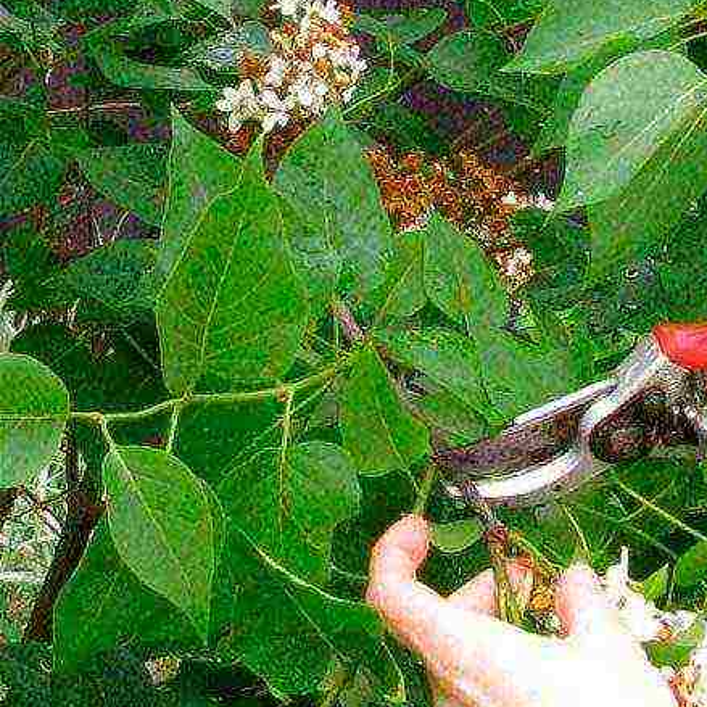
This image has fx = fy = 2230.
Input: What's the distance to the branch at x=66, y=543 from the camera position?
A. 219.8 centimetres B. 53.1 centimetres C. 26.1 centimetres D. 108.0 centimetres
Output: D
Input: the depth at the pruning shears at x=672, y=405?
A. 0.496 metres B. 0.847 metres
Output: B
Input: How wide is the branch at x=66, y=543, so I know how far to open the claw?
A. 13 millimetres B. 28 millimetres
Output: A
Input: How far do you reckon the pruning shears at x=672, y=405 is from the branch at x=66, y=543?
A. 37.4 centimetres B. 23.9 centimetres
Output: A
